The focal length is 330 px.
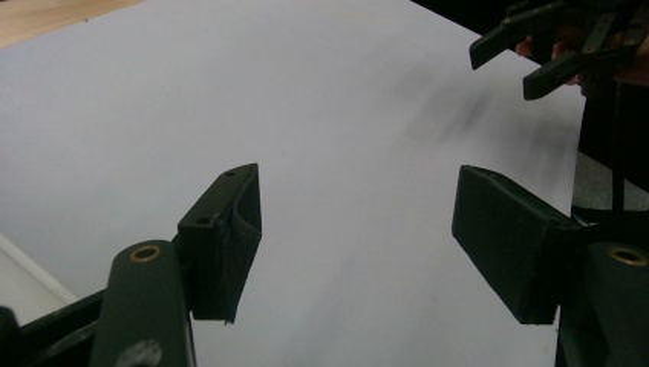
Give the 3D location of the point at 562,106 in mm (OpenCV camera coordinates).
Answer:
(317, -103, 439)

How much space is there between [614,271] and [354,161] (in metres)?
0.244

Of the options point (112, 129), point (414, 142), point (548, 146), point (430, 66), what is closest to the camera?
point (112, 129)

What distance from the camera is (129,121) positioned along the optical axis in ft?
0.883

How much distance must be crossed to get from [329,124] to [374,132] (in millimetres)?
45

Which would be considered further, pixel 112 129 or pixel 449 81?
pixel 449 81

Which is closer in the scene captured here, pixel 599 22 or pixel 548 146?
pixel 599 22

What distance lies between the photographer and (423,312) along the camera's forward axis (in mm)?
230

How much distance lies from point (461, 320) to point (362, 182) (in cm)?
12.9

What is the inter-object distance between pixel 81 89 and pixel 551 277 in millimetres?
341

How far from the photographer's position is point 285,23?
1.348 feet

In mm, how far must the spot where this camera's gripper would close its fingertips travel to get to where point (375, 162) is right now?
198

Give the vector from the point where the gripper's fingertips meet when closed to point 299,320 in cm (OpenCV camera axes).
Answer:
(-2.6, 8.4, 9.7)

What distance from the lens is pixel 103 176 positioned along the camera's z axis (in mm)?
236

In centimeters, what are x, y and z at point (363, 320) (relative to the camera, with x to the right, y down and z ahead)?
(2.6, 9.0, 21.8)

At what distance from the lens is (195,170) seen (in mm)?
256

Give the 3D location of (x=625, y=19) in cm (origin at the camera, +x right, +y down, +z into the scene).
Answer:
(23.6, -12.9, 26.0)

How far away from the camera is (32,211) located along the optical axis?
21.0 centimetres

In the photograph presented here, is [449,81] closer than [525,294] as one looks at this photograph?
No

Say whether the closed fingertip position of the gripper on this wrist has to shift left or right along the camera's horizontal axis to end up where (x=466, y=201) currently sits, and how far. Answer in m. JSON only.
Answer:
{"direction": "right", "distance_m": 0.035}

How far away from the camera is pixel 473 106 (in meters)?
0.393

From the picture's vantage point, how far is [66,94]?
271 mm

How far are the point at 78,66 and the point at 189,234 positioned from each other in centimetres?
31.2

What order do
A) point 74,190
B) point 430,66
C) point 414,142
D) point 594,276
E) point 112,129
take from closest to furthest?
1. point 594,276
2. point 74,190
3. point 112,129
4. point 414,142
5. point 430,66

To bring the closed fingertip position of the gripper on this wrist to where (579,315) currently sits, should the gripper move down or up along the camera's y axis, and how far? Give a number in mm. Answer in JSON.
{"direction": "down", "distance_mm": 25}

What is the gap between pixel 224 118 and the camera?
0.967 ft

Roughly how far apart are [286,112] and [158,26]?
17.5 centimetres
